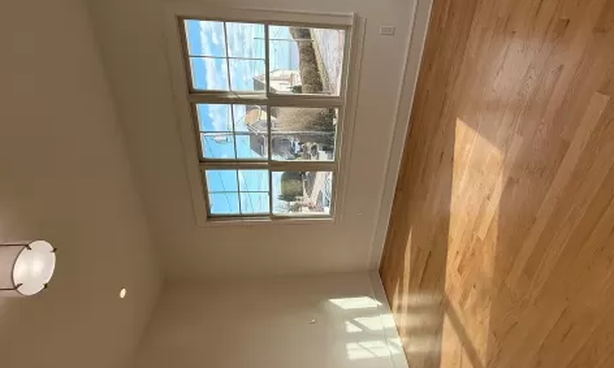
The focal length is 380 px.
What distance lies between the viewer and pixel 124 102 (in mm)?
2851

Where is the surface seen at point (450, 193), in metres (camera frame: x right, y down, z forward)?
(0.89, 0.05, 2.24)

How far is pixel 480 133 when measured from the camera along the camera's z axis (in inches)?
71.8

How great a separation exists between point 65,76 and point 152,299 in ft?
7.43

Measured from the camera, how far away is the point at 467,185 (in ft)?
6.52

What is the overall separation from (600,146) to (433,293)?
171 cm

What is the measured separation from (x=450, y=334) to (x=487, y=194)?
99 cm

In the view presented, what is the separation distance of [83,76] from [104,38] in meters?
0.34

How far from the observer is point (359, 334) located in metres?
3.47

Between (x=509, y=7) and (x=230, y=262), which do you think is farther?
(x=230, y=262)

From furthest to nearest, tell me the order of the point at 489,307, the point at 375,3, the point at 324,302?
the point at 324,302, the point at 375,3, the point at 489,307

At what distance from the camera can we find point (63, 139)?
7.14 ft

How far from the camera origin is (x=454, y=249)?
220 centimetres

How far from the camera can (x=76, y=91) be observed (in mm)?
2306

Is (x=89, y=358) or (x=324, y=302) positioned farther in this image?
(x=324, y=302)

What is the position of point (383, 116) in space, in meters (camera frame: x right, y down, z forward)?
(0.63, -0.55, 2.99)

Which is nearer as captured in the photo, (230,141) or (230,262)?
(230,141)

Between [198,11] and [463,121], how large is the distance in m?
1.80

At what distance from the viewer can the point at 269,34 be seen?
105 inches

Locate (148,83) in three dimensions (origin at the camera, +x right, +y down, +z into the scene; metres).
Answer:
(-1.08, -0.71, 2.79)

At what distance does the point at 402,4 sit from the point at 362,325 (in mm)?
2745

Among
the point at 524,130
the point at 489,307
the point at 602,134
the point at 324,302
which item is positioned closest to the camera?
the point at 602,134

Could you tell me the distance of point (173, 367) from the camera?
10.8 feet
